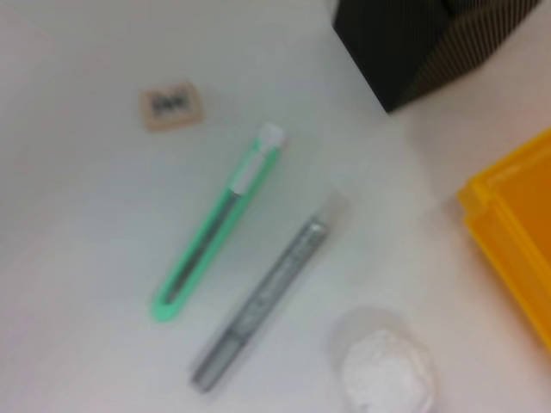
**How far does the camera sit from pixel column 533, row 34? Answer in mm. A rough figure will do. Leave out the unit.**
341

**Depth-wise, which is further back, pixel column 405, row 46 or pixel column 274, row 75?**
pixel column 274, row 75

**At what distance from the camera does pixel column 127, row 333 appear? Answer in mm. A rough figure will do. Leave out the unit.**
293

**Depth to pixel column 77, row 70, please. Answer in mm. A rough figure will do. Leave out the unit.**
326

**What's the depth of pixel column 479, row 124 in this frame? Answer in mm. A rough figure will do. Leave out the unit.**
325

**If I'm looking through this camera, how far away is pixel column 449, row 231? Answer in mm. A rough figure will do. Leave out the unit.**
309

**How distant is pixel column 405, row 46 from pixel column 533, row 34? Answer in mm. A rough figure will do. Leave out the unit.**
132

